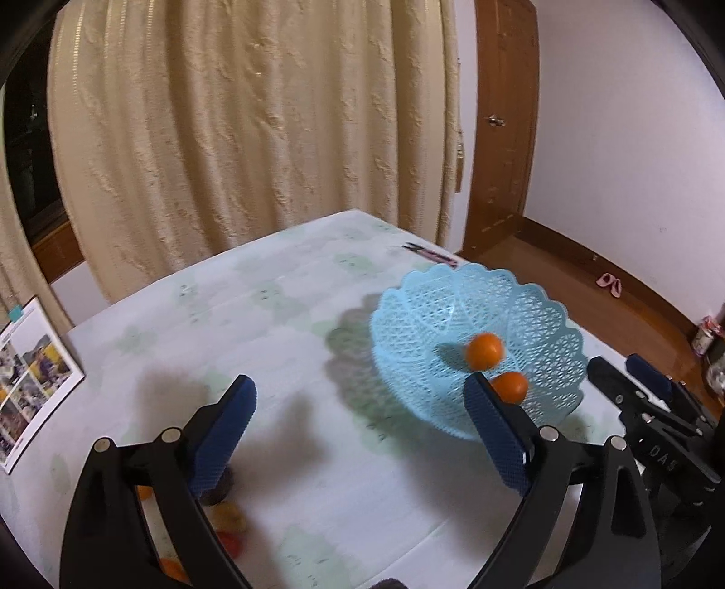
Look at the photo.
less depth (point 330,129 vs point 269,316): point 269,316
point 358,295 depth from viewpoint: 37 cm
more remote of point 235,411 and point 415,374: point 415,374
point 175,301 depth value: 38 cm
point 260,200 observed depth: 67 cm
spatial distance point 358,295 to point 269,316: 12 cm
